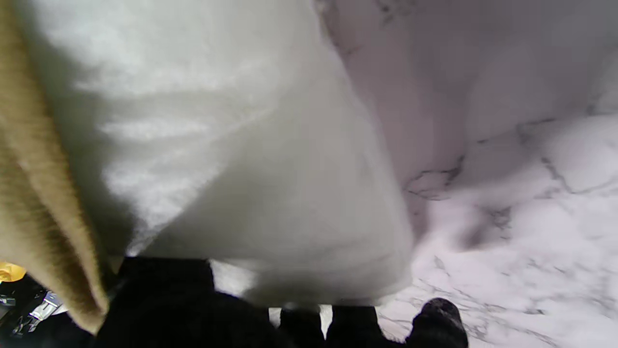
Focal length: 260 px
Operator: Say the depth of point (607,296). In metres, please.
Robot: about 0.151 m
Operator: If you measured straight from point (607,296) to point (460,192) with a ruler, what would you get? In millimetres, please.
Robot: about 116 mm
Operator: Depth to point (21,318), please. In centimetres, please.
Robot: about 25.1 cm
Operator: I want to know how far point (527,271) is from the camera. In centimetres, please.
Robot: about 16.2 cm
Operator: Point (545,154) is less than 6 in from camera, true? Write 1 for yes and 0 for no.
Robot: 1
